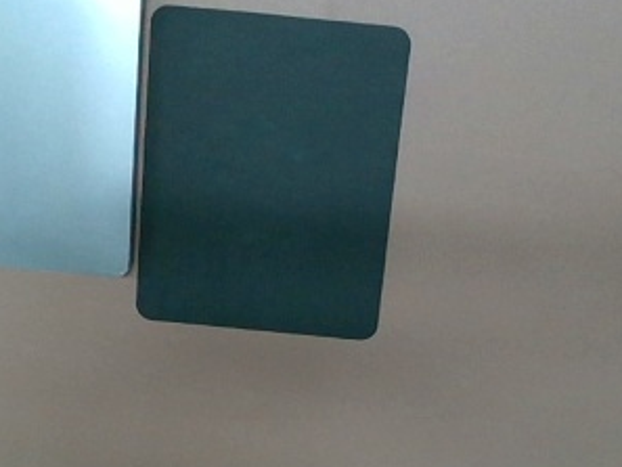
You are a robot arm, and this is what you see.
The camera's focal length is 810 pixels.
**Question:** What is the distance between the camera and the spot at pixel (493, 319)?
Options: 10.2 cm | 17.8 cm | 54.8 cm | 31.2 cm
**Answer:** 54.8 cm

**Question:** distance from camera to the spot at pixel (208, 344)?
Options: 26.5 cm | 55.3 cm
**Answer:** 55.3 cm

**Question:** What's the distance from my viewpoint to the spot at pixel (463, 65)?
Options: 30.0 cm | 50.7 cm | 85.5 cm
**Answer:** 50.7 cm

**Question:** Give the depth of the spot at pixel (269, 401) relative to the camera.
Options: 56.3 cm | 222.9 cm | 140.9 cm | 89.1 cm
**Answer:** 56.3 cm

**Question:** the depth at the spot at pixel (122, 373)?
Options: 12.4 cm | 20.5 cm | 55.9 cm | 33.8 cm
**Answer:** 55.9 cm

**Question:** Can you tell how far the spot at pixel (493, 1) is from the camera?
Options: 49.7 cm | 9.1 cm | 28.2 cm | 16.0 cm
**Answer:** 49.7 cm

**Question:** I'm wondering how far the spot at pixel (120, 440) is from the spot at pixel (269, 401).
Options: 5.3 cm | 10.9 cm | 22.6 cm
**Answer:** 10.9 cm

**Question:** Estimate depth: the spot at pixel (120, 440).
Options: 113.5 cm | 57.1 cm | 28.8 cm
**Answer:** 57.1 cm

